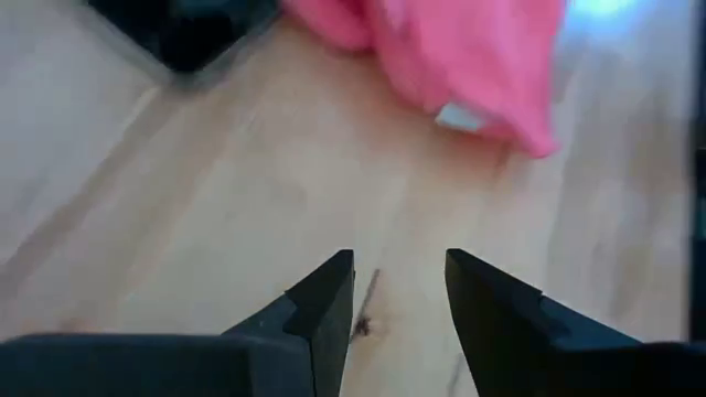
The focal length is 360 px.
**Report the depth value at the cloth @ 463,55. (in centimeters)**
20.4cm

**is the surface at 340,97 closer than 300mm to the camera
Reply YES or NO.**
YES

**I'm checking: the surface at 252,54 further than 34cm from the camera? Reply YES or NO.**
NO

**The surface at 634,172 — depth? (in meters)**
0.277m

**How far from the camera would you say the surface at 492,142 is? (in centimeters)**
24.4cm

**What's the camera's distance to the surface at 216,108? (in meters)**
0.196m

